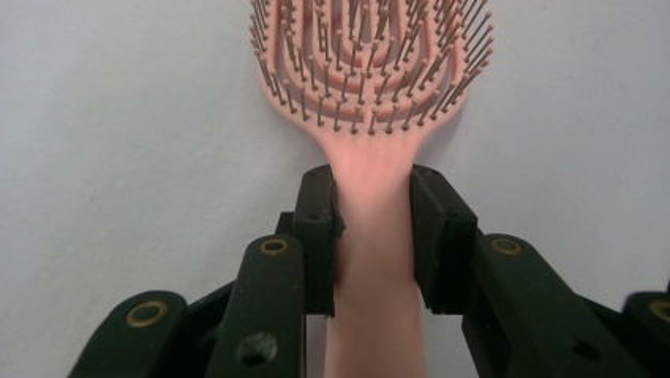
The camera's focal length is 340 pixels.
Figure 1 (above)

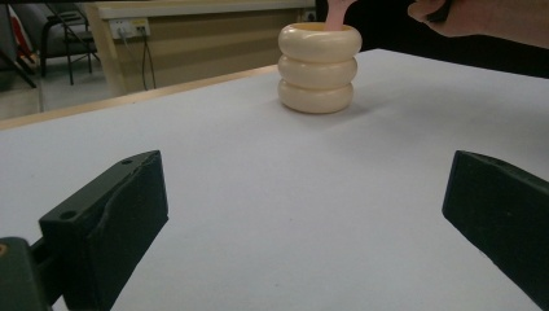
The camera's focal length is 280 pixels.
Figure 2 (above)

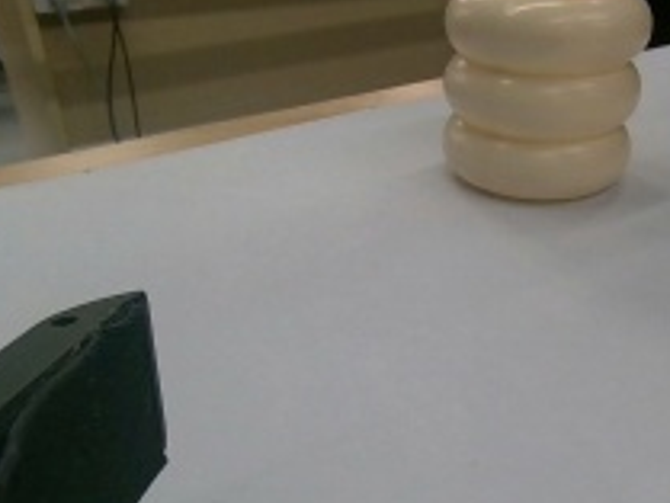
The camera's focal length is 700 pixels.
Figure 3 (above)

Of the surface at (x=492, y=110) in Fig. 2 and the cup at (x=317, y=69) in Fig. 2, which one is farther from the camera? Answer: The surface at (x=492, y=110) in Fig. 2
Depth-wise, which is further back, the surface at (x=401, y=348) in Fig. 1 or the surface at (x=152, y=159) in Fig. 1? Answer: The surface at (x=152, y=159) in Fig. 1
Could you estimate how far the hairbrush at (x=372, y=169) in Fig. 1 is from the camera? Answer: 9.5 centimeters
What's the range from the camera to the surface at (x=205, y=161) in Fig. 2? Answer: 27.6 centimeters
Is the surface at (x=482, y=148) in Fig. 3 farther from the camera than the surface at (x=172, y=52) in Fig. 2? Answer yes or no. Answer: No
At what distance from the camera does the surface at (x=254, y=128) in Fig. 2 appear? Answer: 33.5 centimeters
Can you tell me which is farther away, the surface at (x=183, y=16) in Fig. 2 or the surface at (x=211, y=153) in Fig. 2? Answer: The surface at (x=183, y=16) in Fig. 2
